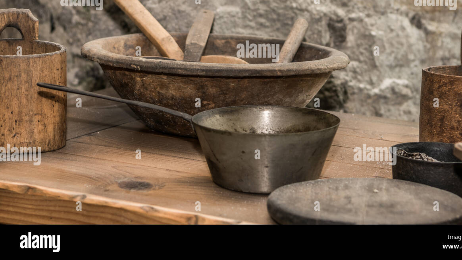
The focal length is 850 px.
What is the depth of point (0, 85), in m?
1.236
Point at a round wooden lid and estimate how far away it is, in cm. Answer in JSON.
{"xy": [364, 203], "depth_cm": 104.1}
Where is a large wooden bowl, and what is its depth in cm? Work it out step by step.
Pixel: (209, 76)
Endpoints: (83, 55), (343, 68)
Size in pixels = √((343 - 83)² + (68 - 55)²) = 260 px
Actual size ≈ 39.3 cm
Distance from the camera = focal length · actual size / size in pixels = 850 · 39.3 / 260 = 128.5 cm
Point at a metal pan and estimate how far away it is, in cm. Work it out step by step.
Pixel: (254, 141)
Endpoints: (39, 85), (326, 155)
Size in pixels = √((326 - 39)² + (155 - 85)²) = 295 px
Actual size ≈ 39.1 cm
Distance from the camera = focal length · actual size / size in pixels = 850 · 39.1 / 295 = 112.7 cm
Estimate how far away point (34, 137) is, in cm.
126.7
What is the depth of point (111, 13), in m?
1.871
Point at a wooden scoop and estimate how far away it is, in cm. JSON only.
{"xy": [146, 16], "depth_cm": 151.7}
